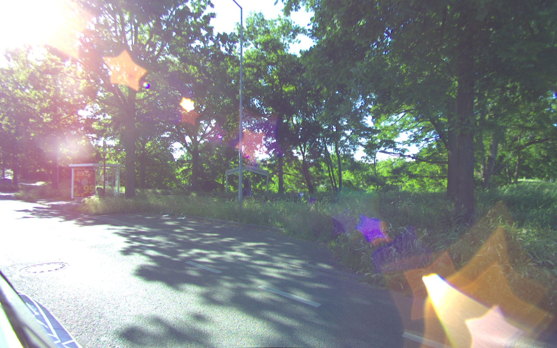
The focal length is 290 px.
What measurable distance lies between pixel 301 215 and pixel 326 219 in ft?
3.44

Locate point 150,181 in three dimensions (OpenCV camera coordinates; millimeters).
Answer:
(-14467, 917, 33769)

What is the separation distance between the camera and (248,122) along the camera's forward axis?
28.4m

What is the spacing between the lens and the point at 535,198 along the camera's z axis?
1124 centimetres

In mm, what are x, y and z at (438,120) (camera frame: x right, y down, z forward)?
(12209, -3823, 21517)

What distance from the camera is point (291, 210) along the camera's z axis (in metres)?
8.67

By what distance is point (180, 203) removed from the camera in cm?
1302

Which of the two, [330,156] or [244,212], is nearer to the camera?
[244,212]

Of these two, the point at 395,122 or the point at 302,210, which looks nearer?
the point at 302,210

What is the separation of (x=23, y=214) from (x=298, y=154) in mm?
17845

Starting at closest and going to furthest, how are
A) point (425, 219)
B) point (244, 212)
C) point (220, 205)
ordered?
point (425, 219) → point (244, 212) → point (220, 205)

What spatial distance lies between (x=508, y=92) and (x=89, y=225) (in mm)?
12484

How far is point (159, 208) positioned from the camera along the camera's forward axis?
13155mm

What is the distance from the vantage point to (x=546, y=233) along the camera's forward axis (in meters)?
4.66

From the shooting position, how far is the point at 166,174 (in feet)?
112

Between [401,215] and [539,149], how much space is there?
41306mm

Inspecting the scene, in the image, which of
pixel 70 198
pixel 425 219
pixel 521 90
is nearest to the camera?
pixel 425 219

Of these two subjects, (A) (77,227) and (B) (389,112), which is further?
(B) (389,112)

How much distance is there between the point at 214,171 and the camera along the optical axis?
89.9ft

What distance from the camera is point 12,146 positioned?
34.7 m

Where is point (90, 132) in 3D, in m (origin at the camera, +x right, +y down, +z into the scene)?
(-14.85, -3.17, 23.41)

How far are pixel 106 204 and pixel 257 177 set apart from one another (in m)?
15.3

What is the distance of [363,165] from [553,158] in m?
37.3
